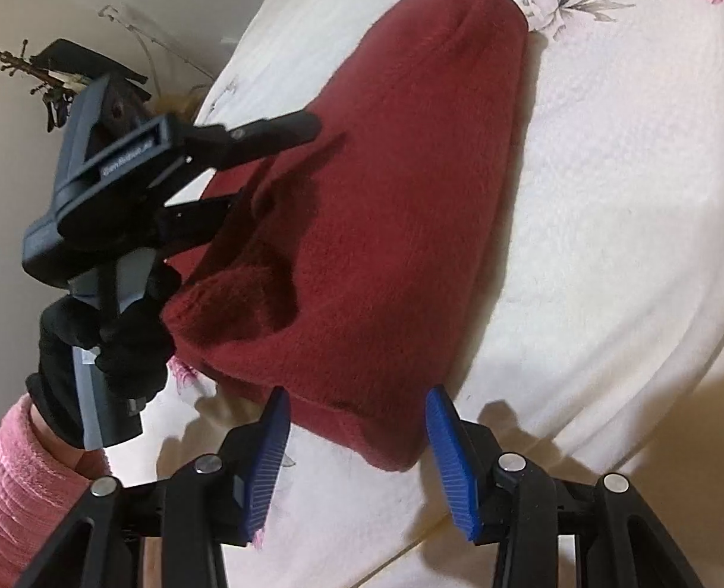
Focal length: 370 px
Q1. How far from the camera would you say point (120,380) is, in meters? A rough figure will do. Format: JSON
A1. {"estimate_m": 0.16}

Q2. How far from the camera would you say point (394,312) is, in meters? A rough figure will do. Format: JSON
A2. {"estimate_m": 0.14}

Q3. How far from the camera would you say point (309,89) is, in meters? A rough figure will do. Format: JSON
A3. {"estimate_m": 0.43}

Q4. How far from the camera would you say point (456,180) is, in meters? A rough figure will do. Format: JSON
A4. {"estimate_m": 0.16}

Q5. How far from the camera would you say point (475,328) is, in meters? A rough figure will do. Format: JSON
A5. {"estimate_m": 0.16}

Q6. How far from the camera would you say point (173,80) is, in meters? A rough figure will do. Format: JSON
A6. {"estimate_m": 2.02}

